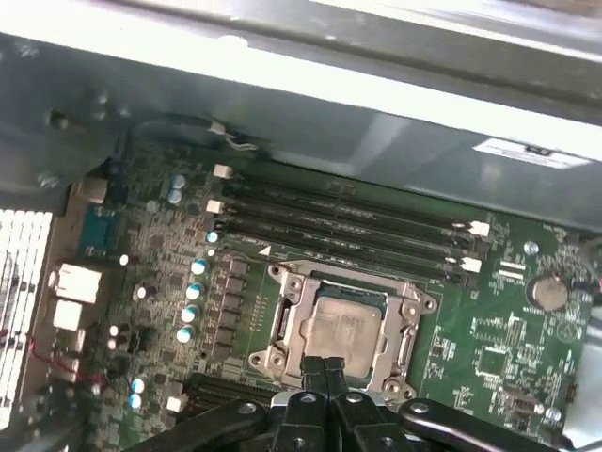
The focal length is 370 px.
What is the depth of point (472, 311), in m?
0.22
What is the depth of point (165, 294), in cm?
22.6
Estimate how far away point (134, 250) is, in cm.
22.7
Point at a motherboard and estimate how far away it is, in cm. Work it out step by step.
Position in the image: (261, 263)
Endpoints: (119, 295), (580, 286)
Span in the image = sqrt((580 - 119)^2 + (295 - 286)^2) = 461 px
Real span ≈ 27.8 cm
Depth = focal length * real span / span in the image = 370 * 27.8 / 461 = 22.3 cm
